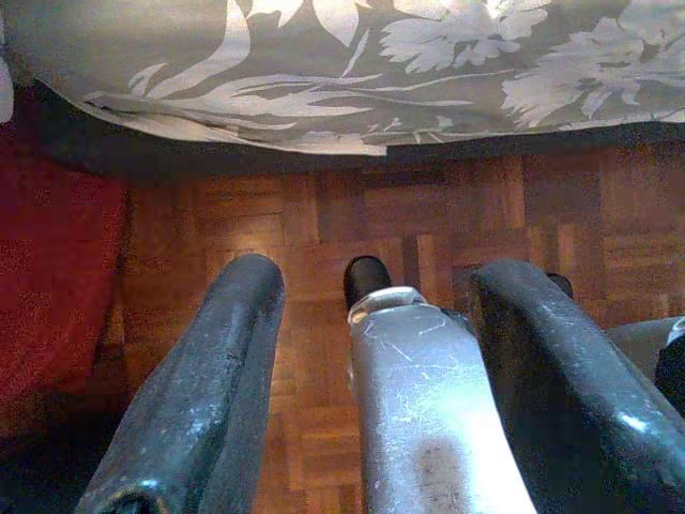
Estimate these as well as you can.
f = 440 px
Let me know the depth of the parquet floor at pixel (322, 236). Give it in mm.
671mm

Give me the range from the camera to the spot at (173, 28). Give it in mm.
255mm

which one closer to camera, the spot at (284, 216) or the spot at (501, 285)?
the spot at (501, 285)

